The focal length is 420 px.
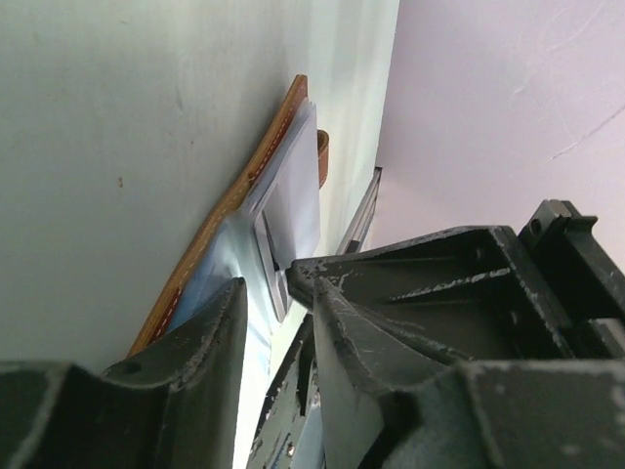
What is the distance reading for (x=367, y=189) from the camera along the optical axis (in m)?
0.541

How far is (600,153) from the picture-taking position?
0.574 meters

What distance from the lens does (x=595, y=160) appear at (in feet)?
1.898

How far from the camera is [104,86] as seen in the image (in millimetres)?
73

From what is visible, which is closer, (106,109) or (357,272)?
(106,109)

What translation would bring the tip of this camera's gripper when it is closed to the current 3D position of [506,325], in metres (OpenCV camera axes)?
(0.081, 0.014, 0.006)

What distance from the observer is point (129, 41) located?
7.7cm

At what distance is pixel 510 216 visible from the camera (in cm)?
64.0

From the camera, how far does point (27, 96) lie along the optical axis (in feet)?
0.193

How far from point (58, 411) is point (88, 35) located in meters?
0.062

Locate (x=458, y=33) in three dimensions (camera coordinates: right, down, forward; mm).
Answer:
(187, -259, 554)

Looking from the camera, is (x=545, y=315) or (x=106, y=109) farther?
(x=545, y=315)

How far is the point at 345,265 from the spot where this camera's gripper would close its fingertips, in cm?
3.1

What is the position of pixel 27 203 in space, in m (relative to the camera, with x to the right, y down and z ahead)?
(-0.045, -0.005, 0.062)

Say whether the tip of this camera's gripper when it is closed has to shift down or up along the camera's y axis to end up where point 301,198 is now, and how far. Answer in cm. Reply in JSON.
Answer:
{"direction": "up", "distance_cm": 3.3}

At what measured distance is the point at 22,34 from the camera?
5.6 centimetres

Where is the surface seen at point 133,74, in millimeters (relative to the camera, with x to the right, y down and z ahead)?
(-35, -31, 80)

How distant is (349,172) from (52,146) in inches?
12.57

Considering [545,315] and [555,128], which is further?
[555,128]

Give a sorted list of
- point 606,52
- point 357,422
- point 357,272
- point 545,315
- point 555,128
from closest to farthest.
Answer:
point 357,422, point 545,315, point 357,272, point 606,52, point 555,128

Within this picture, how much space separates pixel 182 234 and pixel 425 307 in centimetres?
9.3

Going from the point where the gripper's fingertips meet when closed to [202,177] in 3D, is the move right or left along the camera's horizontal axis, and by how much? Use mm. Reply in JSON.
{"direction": "left", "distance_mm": 18}

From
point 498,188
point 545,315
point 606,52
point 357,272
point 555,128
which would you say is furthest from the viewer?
point 498,188

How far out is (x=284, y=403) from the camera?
28.2cm

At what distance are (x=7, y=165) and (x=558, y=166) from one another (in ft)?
2.170

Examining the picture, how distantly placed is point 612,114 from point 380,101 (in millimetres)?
305

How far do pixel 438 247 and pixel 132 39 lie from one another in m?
0.132
